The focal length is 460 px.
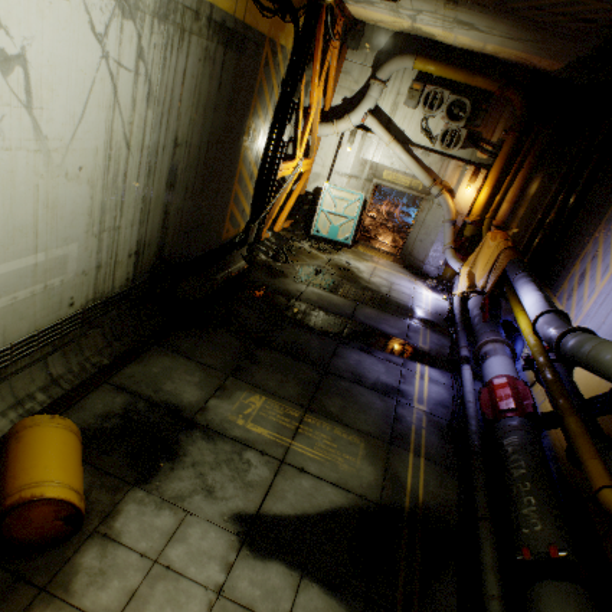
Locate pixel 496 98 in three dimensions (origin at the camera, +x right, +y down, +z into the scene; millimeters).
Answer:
(6204, -6758, 16414)

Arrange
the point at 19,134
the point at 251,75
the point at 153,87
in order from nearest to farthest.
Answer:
the point at 19,134
the point at 153,87
the point at 251,75

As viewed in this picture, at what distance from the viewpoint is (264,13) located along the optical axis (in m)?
9.41

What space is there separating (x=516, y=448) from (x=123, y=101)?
25.4 feet

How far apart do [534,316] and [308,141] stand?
474 inches

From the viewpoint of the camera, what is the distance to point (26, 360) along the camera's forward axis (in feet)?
19.5

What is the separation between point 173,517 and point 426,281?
46.2 ft

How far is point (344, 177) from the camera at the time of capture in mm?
17906

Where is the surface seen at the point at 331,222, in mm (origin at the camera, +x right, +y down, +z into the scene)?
(913, -3077, 17882)

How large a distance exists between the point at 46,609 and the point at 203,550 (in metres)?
1.60

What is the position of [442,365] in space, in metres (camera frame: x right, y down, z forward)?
(3.24, 1.46, 11.23)

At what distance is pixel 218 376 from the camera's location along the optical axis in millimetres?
7928

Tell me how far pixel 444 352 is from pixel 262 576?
839cm

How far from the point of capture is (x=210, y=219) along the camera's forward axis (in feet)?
34.2

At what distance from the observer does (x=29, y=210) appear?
17.0 feet

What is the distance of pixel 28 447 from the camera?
4.43m

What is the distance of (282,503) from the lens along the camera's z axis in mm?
5812

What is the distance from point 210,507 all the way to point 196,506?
7.0 inches

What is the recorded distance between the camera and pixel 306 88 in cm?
1769

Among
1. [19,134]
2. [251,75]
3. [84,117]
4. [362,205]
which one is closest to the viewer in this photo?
[19,134]

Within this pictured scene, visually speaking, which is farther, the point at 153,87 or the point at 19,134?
the point at 153,87

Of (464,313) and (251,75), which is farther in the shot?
(464,313)

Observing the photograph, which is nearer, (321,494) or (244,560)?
(244,560)
